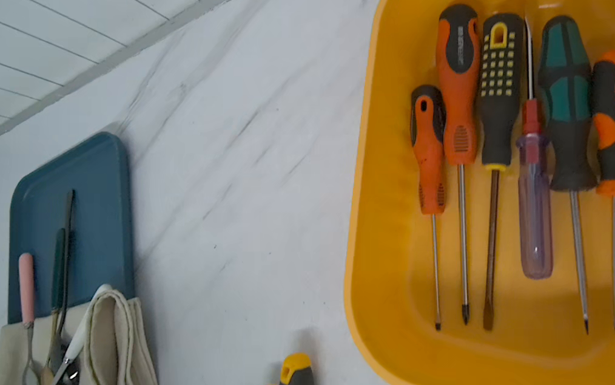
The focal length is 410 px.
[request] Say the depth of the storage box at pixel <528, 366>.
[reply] It's roughly 22.3 centimetres from the lens.
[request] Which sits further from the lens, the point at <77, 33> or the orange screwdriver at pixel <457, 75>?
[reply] The point at <77, 33> is the more distant one.
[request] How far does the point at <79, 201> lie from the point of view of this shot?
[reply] 55.9 centimetres, roughly.
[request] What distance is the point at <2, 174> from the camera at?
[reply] Estimated at 69.6 centimetres.
